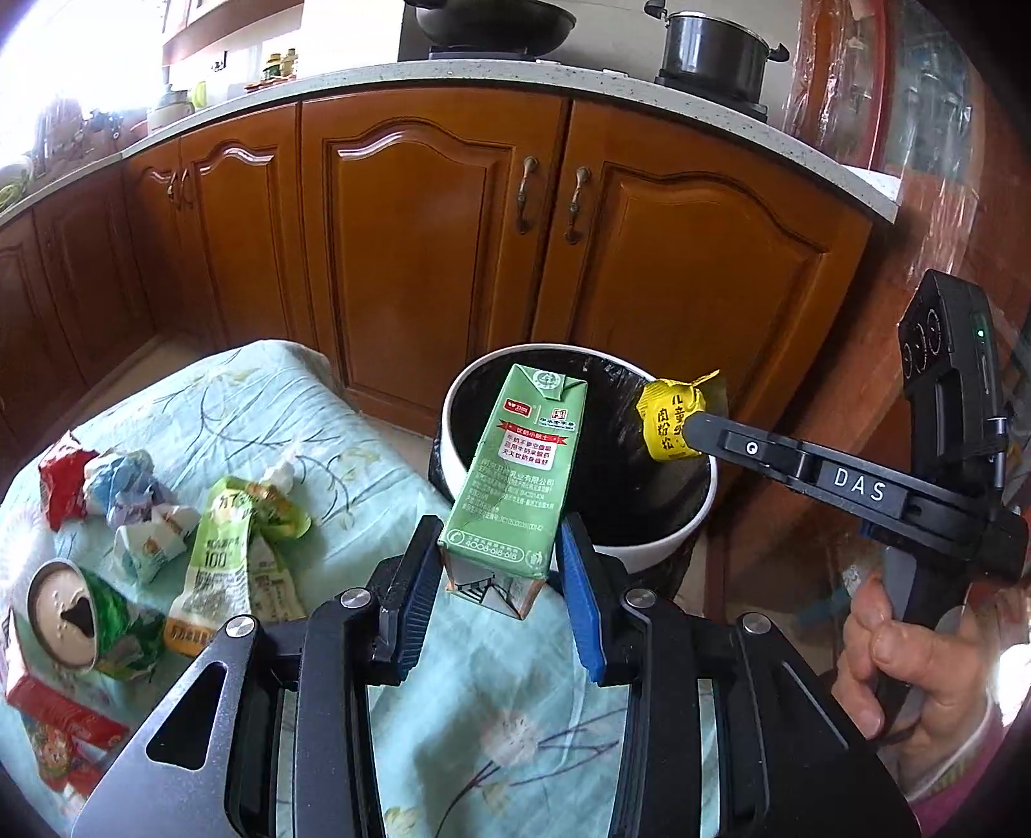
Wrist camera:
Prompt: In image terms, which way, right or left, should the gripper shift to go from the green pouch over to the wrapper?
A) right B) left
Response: A

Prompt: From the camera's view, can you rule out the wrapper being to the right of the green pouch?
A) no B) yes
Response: A

